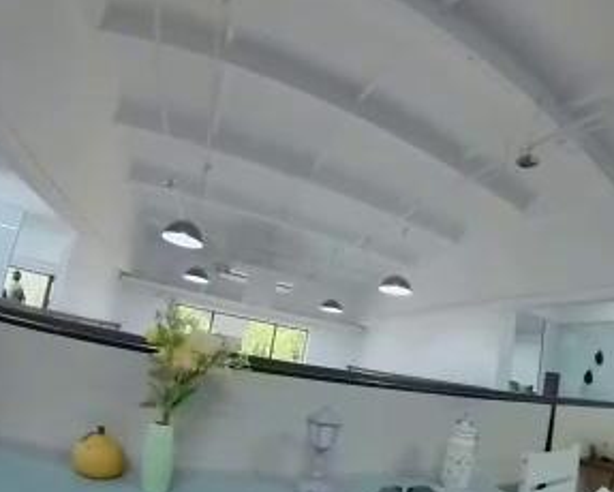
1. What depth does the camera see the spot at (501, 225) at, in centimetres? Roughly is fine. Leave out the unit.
442
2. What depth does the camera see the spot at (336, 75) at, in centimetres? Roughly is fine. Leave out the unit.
320
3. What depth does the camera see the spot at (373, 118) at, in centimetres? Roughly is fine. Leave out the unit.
337
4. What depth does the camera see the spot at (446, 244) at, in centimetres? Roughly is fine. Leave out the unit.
528
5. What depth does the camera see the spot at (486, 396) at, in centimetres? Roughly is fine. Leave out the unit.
82
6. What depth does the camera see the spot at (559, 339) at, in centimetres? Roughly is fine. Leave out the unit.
416
